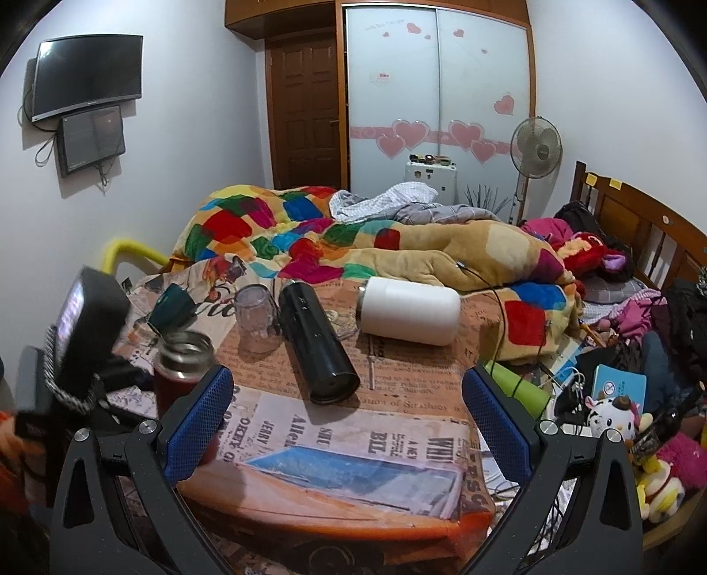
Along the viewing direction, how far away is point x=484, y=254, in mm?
~626 millimeters.

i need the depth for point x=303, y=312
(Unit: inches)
~14.7 inches.

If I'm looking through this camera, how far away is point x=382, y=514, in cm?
~20.5 centimeters.

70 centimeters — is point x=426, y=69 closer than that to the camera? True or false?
False.

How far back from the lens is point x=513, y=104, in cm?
~144.3 centimeters.

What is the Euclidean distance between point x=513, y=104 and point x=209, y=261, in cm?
~231.1 centimeters.

